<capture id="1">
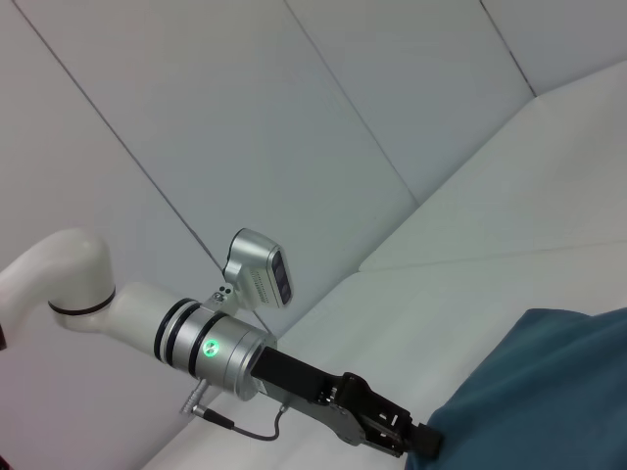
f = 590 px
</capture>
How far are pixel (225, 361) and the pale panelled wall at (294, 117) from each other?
Somewhere around 0.655 meters.
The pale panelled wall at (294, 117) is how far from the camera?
Depth: 1.075 meters.
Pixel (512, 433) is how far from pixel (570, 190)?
They're about 0.431 meters apart.
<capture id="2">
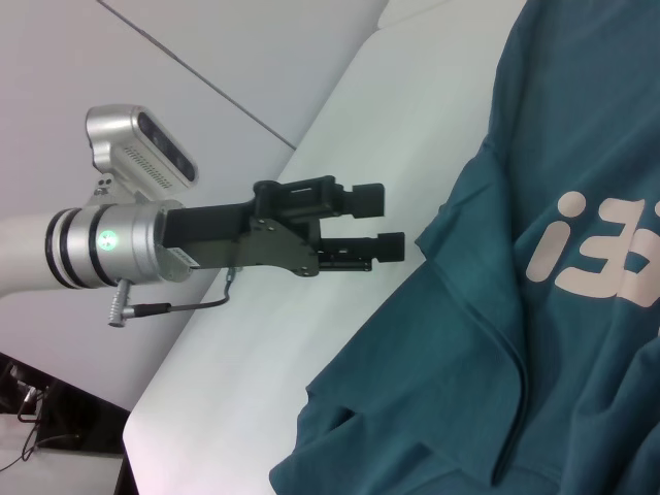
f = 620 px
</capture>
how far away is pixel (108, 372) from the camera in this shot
Around 0.813 meters.
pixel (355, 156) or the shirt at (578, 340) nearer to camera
Closer: the shirt at (578, 340)
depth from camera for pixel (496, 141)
Looks like 0.430 meters.
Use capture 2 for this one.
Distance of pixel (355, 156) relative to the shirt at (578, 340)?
Looks like 0.402 meters.
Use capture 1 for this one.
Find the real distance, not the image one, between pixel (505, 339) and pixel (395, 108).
It's about 0.714 meters.
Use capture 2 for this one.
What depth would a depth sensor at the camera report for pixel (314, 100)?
About 0.856 meters.
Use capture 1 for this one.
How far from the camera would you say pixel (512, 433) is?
Roughly 0.435 meters from the viewpoint.
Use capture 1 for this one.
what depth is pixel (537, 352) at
Depth: 0.492 meters.
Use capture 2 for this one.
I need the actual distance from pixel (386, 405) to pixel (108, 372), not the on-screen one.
Around 0.569 meters, point to point.
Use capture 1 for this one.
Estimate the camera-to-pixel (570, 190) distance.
Somewhere near 0.769 meters.
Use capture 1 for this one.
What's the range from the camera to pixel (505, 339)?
It's 0.554 meters away.
